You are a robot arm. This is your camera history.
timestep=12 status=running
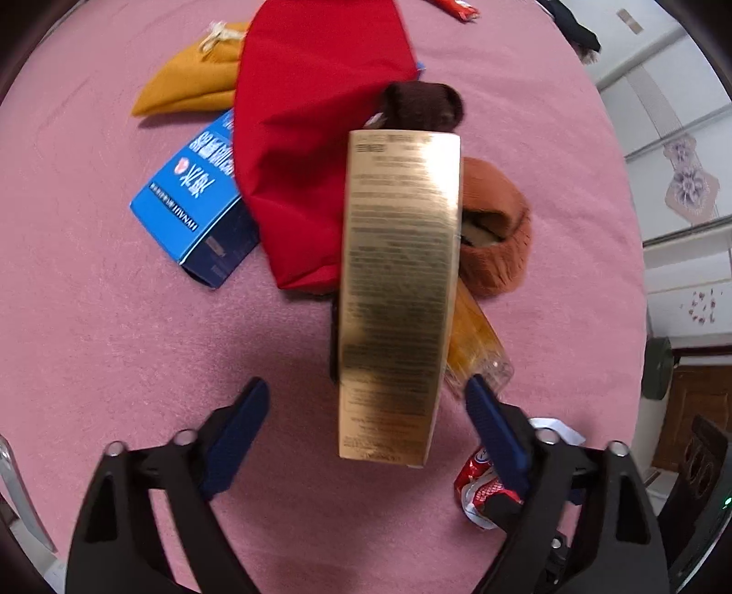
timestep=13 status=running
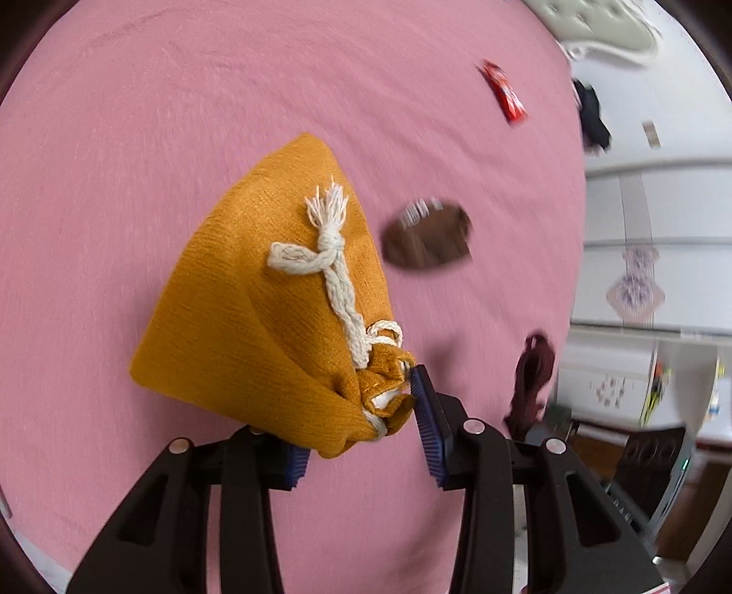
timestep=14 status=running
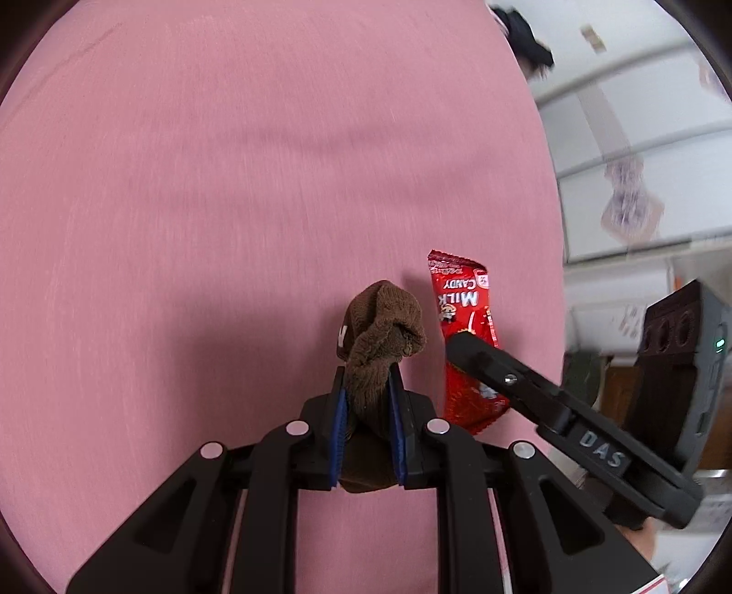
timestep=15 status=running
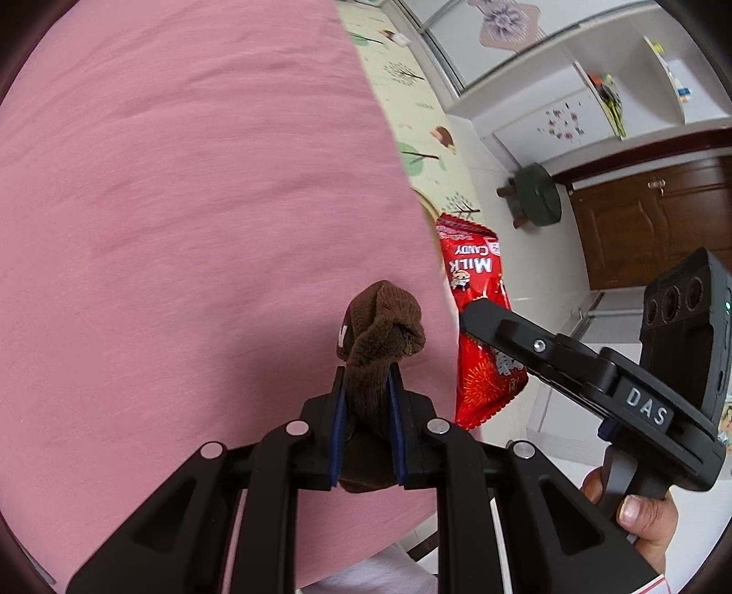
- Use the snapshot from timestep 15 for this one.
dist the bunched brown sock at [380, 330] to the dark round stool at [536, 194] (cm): 133
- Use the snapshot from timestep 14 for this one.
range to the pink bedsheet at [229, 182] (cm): 14
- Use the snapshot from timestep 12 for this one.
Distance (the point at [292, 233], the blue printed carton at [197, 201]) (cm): 4
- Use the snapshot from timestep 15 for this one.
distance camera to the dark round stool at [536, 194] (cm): 106
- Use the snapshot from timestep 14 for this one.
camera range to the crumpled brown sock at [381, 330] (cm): 11
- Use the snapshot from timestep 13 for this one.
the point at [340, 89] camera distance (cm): 17
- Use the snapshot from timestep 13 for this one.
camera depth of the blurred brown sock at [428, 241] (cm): 21
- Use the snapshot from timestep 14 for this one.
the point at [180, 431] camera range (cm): 12
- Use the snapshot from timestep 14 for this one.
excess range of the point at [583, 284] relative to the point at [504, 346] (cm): 94
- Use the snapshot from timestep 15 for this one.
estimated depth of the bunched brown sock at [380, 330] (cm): 11
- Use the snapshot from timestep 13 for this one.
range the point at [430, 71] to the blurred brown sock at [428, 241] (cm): 20
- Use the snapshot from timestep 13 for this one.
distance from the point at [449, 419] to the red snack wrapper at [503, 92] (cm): 40
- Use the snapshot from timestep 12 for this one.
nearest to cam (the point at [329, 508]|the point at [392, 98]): point at [392, 98]
